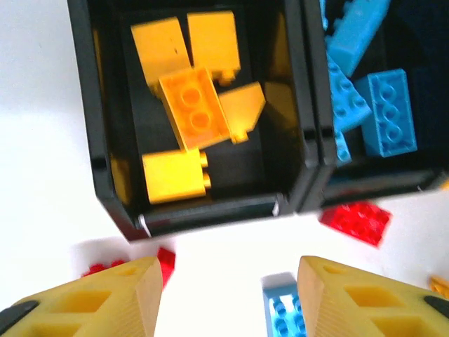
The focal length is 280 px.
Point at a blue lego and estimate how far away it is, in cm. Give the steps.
Location: (389, 129)
Opposite edges: (379, 72), (392, 155)
Size in the image = √((392 − 379)² + (155 − 72)²) = 84 px
Actual size ≈ 6.5 cm
Depth = focal length × actual size ÷ size in the image = 280 × 6.5 ÷ 84 = 21.7 cm
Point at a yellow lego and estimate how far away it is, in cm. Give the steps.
Location: (214, 45)
Opposite edges: (210, 13), (219, 82)
Size in the image = √((219 − 210)² + (82 − 13)²) = 70 px
Actual size ≈ 4.7 cm
Depth = focal length × actual size ÷ size in the image = 280 × 4.7 ÷ 70 = 18.8 cm
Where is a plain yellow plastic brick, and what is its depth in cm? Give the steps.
Location: (191, 102)
Opposite edges: (180, 71), (207, 146)
Size in the image = √((207 − 180)² + (146 − 71)²) = 80 px
Actual size ≈ 4.9 cm
Depth = focal length × actual size ÷ size in the image = 280 × 4.9 ÷ 80 = 17.1 cm
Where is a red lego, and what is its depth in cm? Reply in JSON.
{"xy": [360, 220], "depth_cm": 22.4}
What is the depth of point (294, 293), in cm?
22.1
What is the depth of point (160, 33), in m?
0.182
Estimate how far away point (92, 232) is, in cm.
21.3
